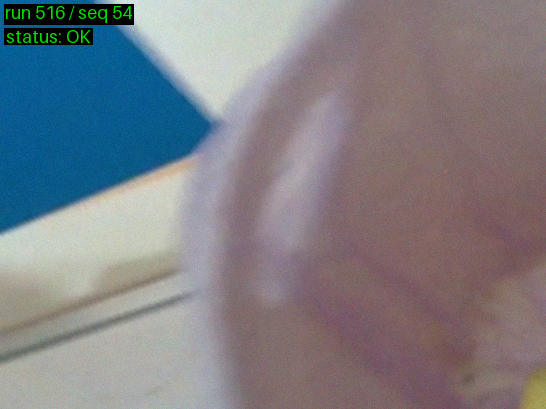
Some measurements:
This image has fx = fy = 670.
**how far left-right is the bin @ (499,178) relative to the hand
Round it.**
14 cm to the right or so.

